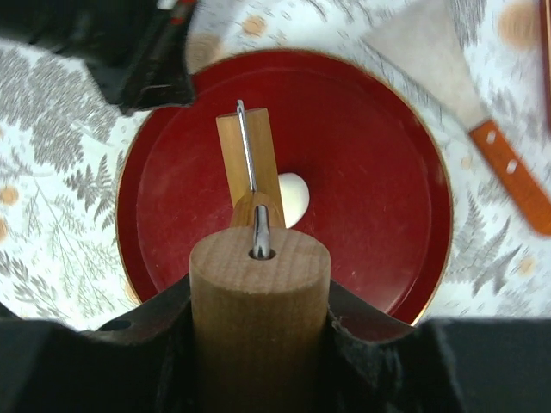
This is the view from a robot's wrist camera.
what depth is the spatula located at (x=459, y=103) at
about 342mm

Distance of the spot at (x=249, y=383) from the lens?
about 80mm

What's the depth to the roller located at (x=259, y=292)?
about 75mm

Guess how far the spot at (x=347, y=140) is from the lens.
about 347mm

